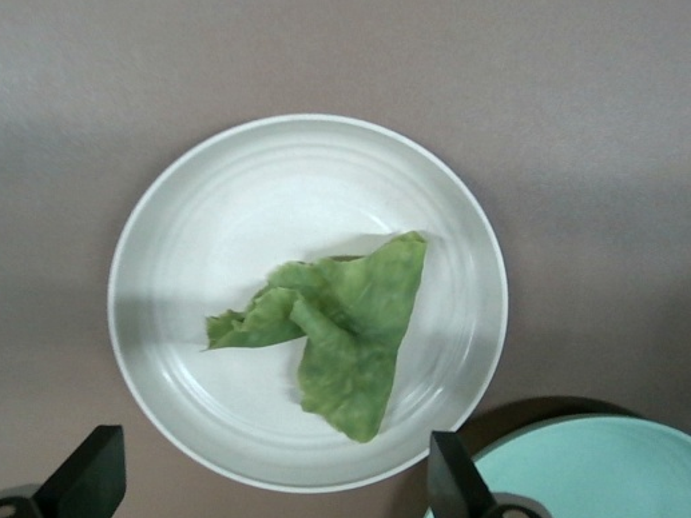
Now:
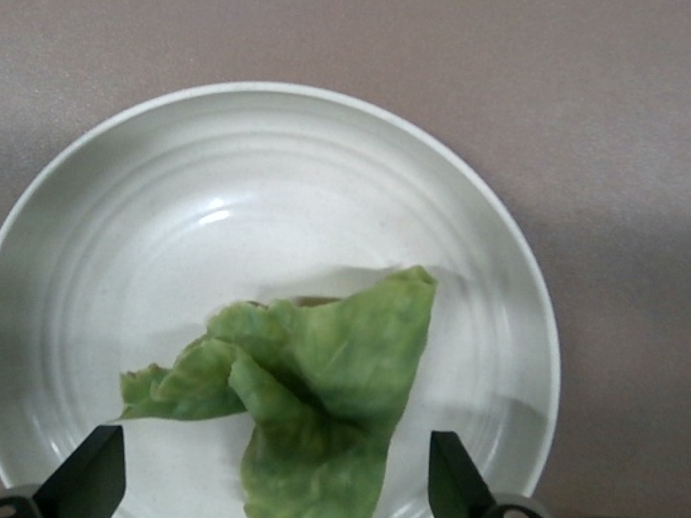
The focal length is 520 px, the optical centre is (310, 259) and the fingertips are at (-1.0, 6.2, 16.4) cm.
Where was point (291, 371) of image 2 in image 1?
[329, 307]
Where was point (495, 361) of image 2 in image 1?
[465, 293]
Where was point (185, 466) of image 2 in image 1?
[252, 380]
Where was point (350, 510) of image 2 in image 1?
[373, 398]
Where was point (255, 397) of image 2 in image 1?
[311, 324]
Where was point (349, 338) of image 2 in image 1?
[372, 281]
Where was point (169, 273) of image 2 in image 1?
[238, 244]
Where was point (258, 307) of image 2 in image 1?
[305, 265]
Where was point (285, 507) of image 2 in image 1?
[328, 401]
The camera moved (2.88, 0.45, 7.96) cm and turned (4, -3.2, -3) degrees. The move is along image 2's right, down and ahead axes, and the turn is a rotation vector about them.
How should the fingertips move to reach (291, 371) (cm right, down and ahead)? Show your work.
Match in image 1: (329, 307)
Lens distortion: small
Corrected for the turn = (329, 307) rotated by (-4, 3.2, 3) degrees = (355, 346)
Shift in x = 355 - 291 = 64 px
Pixels from centre = 355 - 310 = 45 px
Depth = (focal length * move right - pixels from centre * move ahead) / shift = (520 * 2.88 - 45 * 7.96) / 64 = (1497.6 - 358.2) / 64 = 1139.4 / 64 = 17.8 cm
Right of the camera = (x - centre x) * depth / focal length = (291 - 310) * 17.8 / 520 = -0.7 cm
Down from the camera = (y - centre y) * depth / focal length = (371 - 259) * 17.8 / 520 = 3.8 cm
Offset = (right, down, depth) - fingertips = (-0.7, 3.8, 17.8) - (-1.0, 6.2, 16.4) = (0.3, -2.4, 1.4) cm
If I closed now, would that point be between the fingertips? no
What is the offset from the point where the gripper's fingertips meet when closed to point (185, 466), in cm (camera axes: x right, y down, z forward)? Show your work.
Match in image 1: (252, 380)
Lens distortion: small
Corrected for the turn = (252, 380) rotated by (-4, 3.2, 3) degrees = (273, 416)
Shift in x = 273 - 185 = 88 px
Pixels from centre = 273 - 310 = -37 px
Depth = (focal length * move right - pixels from centre * move ahead) / shift = (520 * 2.88 - (-37) * 7.96) / 88 = (1497.6 - (-294.52)) / 88 = 1792.12 / 88 = 20.4 cm
Right of the camera = (x - centre x) * depth / focal length = (185 - 310) * 20.4 / 520 = -4.9 cm
Down from the camera = (y - centre y) * depth / focal length = (466 - 259) * 20.4 / 520 = 8.1 cm
Offset = (right, down, depth) - fingertips = (-4.9, 8.1, 20.4) - (-1.0, 6.2, 16.4) = (-3.9, 1.9, 4.0) cm
If I closed now, would that point be between the fingertips? no
